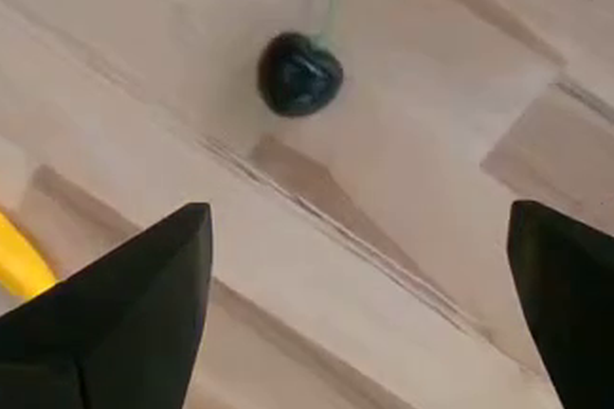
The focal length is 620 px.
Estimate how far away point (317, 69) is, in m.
0.180
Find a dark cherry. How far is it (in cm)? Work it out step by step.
Pixel: (300, 65)
Opposite edges: (267, 47), (325, 105)
Apparent span = √((325 − 267)² + (105 − 47)²) = 82 px
Physical span ≈ 2.4 cm
Depth = focal length × physical span / apparent span = 620 × 2.4 / 82 = 18.1 cm
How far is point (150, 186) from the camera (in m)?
0.213
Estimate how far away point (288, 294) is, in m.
0.223
